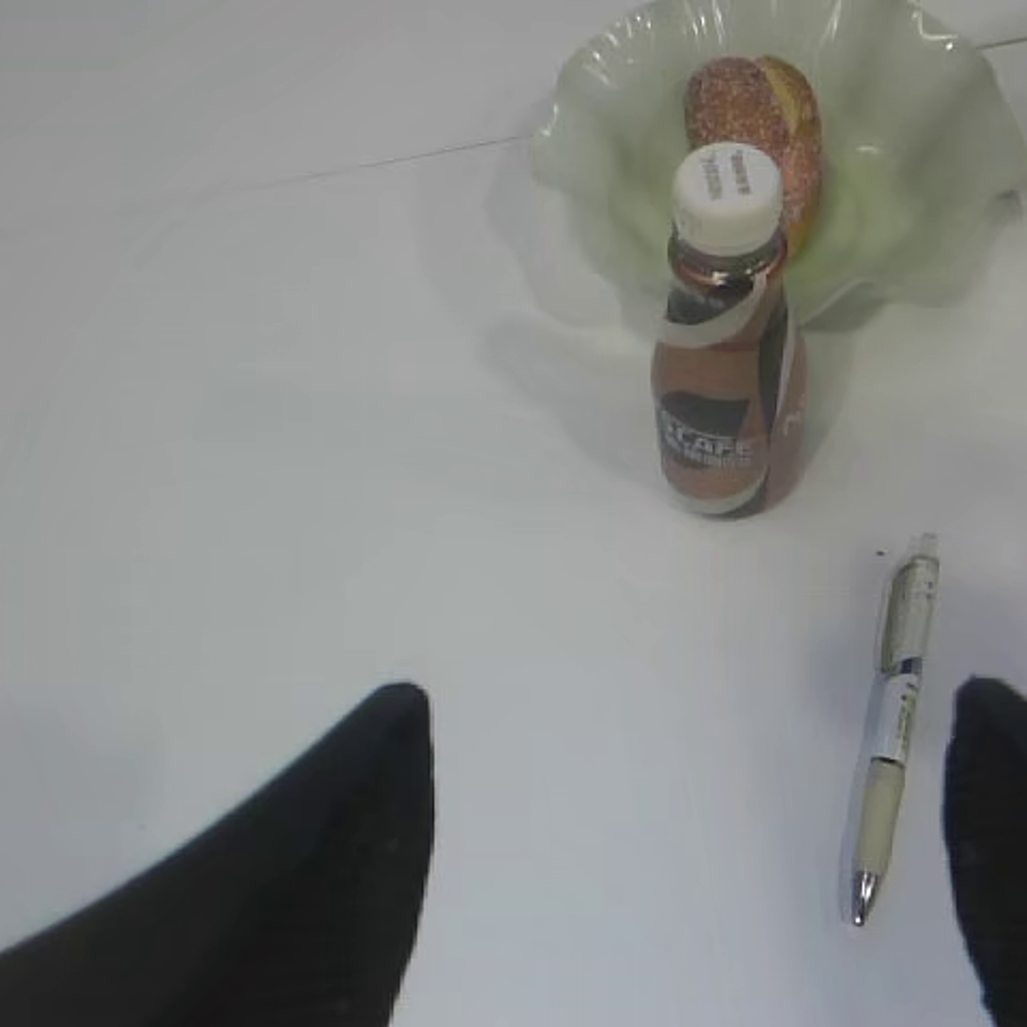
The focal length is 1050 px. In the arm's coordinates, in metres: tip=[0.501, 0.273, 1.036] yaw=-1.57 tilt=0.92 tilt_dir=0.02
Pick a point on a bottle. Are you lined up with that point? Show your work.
Bottle: at (732, 351)
Going straight down, the gripper lands at: (695, 998)
Error right in the image ≈ 0.014 m
Error up in the image ≈ 0.180 m
Image right, in the arm's axes = (cos(yaw), sin(yaw)) = (cos(-1.57), sin(-1.57)) = (0.001, -1.000)
Image up, in the arm's axes = (-sin(yaw), cos(yaw)) = (1.000, 0.001)
Move = error right × image right + error up × image up = 0.014 × (0.001, -1.000) + 0.180 × (1.000, 0.001) = (0.180, -0.014) m
Goal = tip + move = (0.501, 0.273) + (0.180, -0.014) = (0.681, 0.259) m
Distance to move = √(0.180² + (-0.014)²) = 0.181 m
Lined up (within 0.02 m)? 0.181 ≥ 0.02, so no
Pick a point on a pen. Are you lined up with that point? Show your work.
Pen: at (908, 610)
Going straight down, the gripper lands at: (695, 998)
Error right in the image ≈ 0.082 m
Error up in the image ≈ 0.131 m
Image right, in the arm's axes = (cos(yaw), sin(yaw)) = (cos(-1.57), sin(-1.57)) = (0.001, -1.000)
Image up, in the arm's axes = (-sin(yaw), cos(yaw)) = (1.000, 0.001)
Move = error right × image right + error up × image up = 0.082 × (0.001, -1.000) + 0.131 × (1.000, 0.001) = (0.131, -0.082) m
Goal = tip + move = (0.501, 0.273) + (0.131, -0.082) = (0.632, 0.191) m
Distance to move = √(0.131² + (-0.082)²) = 0.155 m
Lined up (within 0.02 m)? 0.155 ≥ 0.02, so no
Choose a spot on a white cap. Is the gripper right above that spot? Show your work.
White cap: at (726, 187)
Going straight down, the gripper lands at: (695, 998)
Error right in the image ≈ 0.011 m
Error up in the image ≈ 0.195 m
Image right, in the arm's axes = (cos(yaw), sin(yaw)) = (cos(-1.57), sin(-1.57)) = (0.001, -1.000)
Image up, in the arm's axes = (-sin(yaw), cos(yaw)) = (1.000, 0.001)
Move = error right × image right + error up × image up = 0.011 × (0.001, -1.000) + 0.195 × (1.000, 0.001) = (0.195, -0.011) m
Goal = tip + move = (0.501, 0.273) + (0.195, -0.011) = (0.696, 0.262) m
Distance to move = √(0.195² + (-0.011)²) = 0.195 m
Lined up (within 0.02 m)? 0.195 ≥ 0.02, so no
